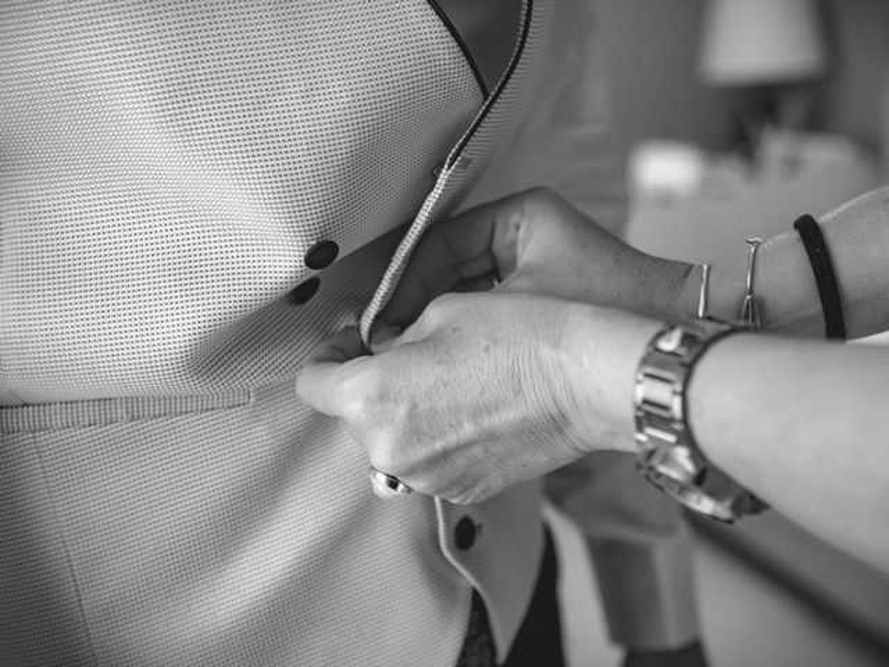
### Give the depth of the metal watch bracelet @ 674,428 relative to the camera. (Unit: inches) Answer in a sentence.
The estimated depth of the metal watch bracelet @ 674,428 from the camera is 17.3 in.

### What is the direct line distance between the silver bracelet @ 749,298 and the black elastic hair tie @ 823,277? (Unit: inches) Reply in plain English.
Straight-line distance, the silver bracelet @ 749,298 to the black elastic hair tie @ 823,277: 1.2 in.

### Find the distance between the silver bracelet @ 749,298 and the camera. (Unit: inches) Answer in a sentence.
The depth of the silver bracelet @ 749,298 is 20.9 in.

